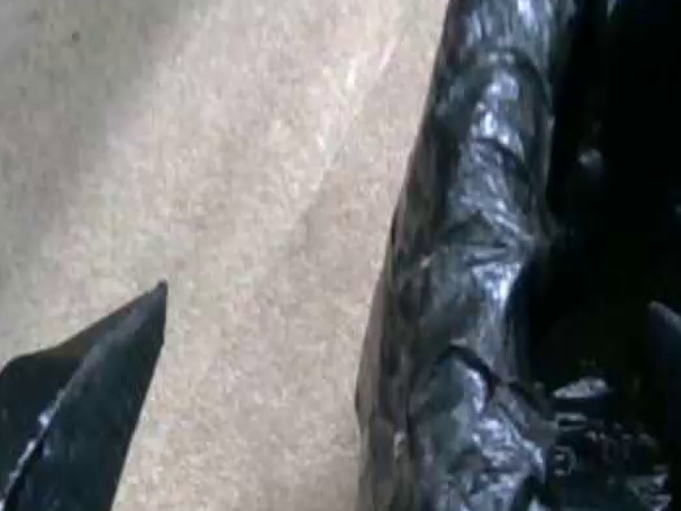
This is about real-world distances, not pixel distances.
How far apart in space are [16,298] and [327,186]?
0.603 ft

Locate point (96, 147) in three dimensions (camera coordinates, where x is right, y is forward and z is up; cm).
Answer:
(-14.8, 39.1, 4.9)

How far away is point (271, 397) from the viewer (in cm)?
34.7

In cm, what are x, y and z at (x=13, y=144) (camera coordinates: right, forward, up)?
(-19.5, 38.6, 4.9)

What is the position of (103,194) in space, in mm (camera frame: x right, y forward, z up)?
(-139, 381, 27)

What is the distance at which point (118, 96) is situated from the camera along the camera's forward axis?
1.332 feet

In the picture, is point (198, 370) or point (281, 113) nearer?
point (198, 370)

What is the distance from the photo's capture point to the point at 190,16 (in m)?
0.43

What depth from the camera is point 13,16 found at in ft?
1.37

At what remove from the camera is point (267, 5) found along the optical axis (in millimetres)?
445

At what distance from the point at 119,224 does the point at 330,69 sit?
6.12 inches

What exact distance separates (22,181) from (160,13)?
123mm

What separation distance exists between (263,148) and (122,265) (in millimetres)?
101

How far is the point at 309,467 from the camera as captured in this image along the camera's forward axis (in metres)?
0.34

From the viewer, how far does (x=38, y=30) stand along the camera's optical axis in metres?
0.42

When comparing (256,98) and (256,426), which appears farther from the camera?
(256,98)

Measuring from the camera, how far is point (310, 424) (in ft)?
1.13

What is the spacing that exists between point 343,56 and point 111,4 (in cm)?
15.5

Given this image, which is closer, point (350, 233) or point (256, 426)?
point (256, 426)

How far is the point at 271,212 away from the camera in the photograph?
1.271ft

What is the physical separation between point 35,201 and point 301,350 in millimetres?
168
